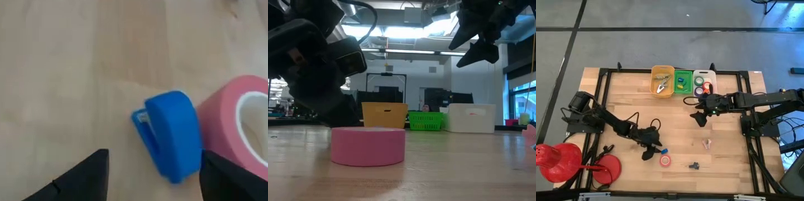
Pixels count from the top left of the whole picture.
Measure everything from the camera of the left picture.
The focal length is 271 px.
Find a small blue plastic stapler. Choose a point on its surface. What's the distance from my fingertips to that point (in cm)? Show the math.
Where the fingertips would meet: at (153, 161), depth: about 11.0 cm
Small blue plastic stapler: at (171, 135), depth: about 10.9 cm
Ahead = object depth - fingertip depth = 10.9 - 11.0 = -0.1 cm
Right of the fingertips: about 0.8 cm
Down from the fingertips: about -1.1 cm
Straight-line distance = sqrt(ahead^2 + right^2 + down^2) = sqrt((-0.1)^2 + 0.8^2 + (-1.1)^2) = 1.4 cm
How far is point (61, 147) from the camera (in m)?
0.113
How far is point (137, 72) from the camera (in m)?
0.147
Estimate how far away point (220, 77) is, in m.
0.172
